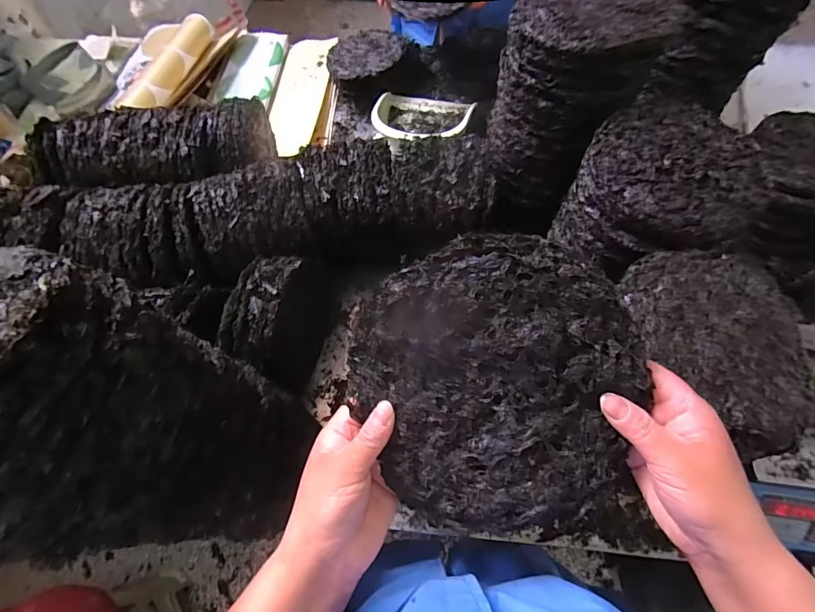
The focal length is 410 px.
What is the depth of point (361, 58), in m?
0.983
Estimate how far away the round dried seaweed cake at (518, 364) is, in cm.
27.2
